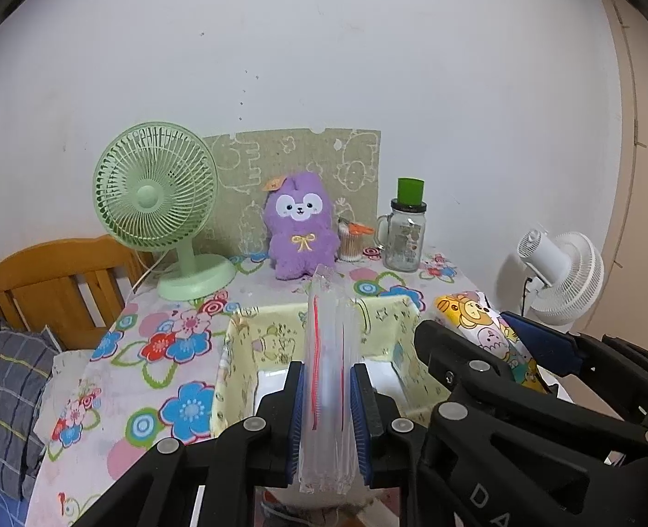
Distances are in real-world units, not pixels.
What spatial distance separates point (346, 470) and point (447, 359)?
5.4 cm

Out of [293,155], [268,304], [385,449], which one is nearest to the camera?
[385,449]

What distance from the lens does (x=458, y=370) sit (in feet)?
0.266

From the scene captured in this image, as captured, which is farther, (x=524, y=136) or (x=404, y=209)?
(x=524, y=136)

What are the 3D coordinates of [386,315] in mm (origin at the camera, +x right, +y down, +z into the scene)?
(71, 58, 311)

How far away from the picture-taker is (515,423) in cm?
5.2

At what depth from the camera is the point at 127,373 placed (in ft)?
1.023

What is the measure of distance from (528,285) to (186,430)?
0.832 meters

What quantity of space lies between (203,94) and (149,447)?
2.090 ft

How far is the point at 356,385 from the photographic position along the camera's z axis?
0.094 m

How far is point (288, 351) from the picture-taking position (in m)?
0.309

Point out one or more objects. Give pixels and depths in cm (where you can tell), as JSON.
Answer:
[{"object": "green lid", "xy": [411, 191], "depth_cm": 51.7}, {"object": "green desk fan", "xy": [158, 210], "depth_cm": 37.4}, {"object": "purple plush toy", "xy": [299, 226], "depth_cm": 53.6}, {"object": "pale yellow fabric box", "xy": [239, 357], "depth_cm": 25.8}, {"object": "flowered tablecloth", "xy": [174, 343], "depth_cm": 37.8}, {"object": "wooden bed headboard", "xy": [54, 278]}]

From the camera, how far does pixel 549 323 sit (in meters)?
0.611

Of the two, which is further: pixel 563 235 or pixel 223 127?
pixel 563 235

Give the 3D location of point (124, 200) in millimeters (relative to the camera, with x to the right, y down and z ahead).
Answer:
(-307, -107, 353)

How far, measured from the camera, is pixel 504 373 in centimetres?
7.2

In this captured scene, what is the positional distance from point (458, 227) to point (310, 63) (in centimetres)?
55.5

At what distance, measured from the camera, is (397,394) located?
0.292 m
